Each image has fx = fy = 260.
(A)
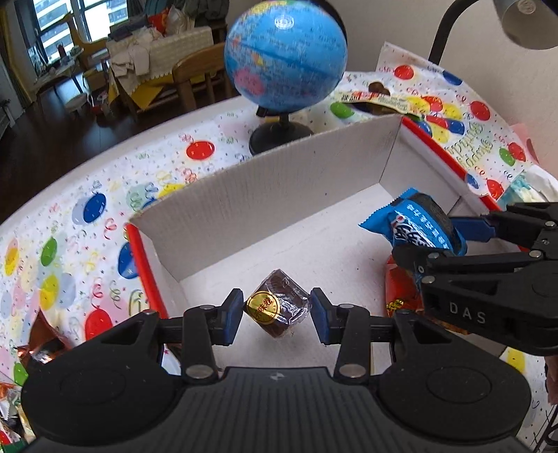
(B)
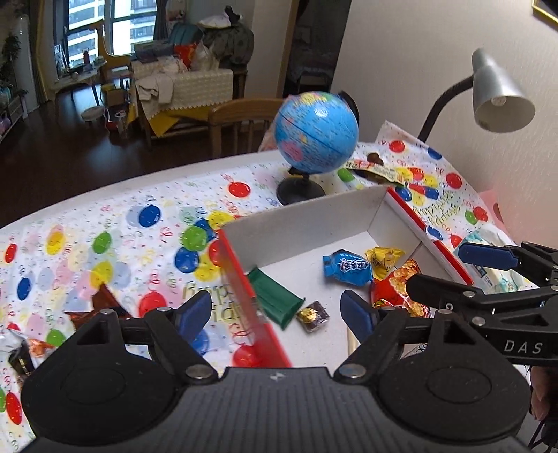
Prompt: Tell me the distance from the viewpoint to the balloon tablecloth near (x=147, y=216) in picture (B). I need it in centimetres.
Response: 42.1

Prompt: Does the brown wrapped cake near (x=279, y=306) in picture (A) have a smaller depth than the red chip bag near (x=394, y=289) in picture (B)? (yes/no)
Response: yes

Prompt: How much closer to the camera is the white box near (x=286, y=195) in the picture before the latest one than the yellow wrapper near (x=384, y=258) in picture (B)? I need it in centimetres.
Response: 13.2

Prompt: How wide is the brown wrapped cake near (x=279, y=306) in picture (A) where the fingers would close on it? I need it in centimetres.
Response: 3.0

